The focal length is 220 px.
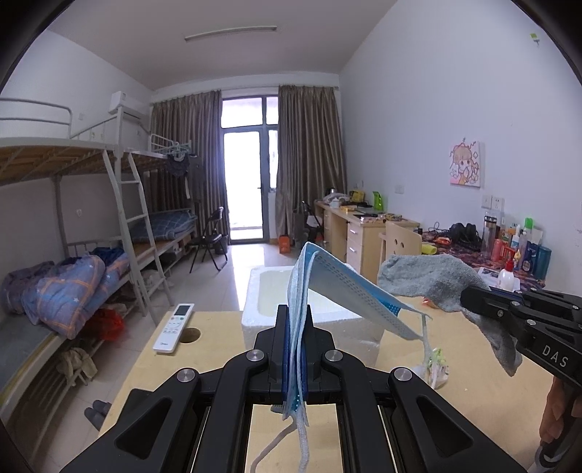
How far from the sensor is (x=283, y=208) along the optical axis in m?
3.545

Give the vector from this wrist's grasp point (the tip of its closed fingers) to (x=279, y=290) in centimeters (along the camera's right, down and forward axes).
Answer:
(-2.3, 3.1, 25.9)

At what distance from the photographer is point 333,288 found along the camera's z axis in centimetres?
12.3

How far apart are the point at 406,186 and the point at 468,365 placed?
6.178 ft

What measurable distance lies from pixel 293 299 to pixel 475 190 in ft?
4.969

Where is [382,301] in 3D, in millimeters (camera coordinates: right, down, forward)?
(56, 30, 130)

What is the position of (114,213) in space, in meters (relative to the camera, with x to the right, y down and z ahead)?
(-2.459, -0.556, 2.334)

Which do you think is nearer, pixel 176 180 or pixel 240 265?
pixel 240 265

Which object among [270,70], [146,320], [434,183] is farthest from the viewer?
[270,70]

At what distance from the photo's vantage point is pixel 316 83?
9.888ft

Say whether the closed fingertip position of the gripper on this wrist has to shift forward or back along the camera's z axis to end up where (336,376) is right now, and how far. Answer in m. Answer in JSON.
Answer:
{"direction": "back", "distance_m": 0.059}

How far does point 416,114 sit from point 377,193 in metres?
1.051

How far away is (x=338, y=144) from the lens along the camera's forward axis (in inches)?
130.49

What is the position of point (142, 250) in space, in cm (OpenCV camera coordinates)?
(-140.9, -3.0, 176.9)

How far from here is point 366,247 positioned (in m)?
1.695

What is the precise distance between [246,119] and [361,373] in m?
4.009

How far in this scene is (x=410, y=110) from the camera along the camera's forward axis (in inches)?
58.86

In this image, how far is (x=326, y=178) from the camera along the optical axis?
137.23 inches

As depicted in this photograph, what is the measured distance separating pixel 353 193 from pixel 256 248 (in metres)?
1.729

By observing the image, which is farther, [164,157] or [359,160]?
[359,160]

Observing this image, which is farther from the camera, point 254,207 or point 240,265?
point 254,207

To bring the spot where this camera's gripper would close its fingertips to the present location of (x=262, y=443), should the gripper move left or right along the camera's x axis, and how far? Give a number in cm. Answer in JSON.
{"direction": "left", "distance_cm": 4.0}

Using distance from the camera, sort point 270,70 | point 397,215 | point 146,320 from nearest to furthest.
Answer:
1. point 146,320
2. point 397,215
3. point 270,70

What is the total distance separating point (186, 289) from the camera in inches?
86.28

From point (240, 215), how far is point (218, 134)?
1.456 m

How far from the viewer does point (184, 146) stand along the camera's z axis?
2.693m

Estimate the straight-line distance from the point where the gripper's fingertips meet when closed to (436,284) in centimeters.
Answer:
10.7
